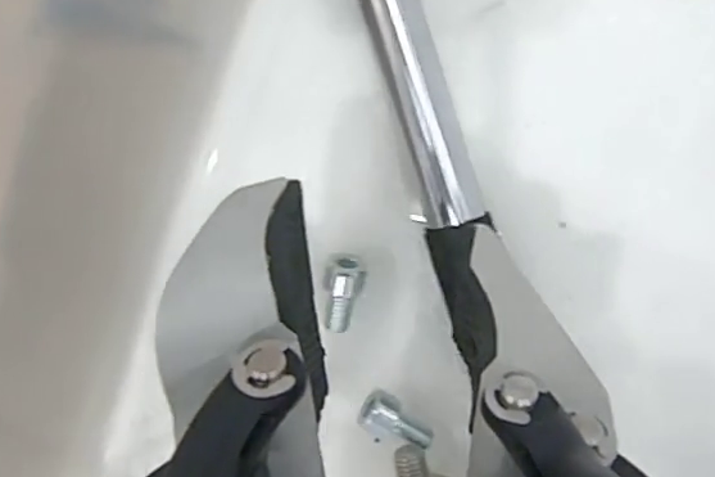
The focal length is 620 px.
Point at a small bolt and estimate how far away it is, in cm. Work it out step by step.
Position in the image: (345, 274)
Edges: (345, 255), (345, 331)
Size in the image = 331 - 255 = 76 px
Actual size ≈ 2.2 cm
Depth = focal length * actual size / size in the image = 620 * 2.2 / 76 = 17.9 cm
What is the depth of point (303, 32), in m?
0.163
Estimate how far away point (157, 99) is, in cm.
16.0
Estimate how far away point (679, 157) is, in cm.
15.9
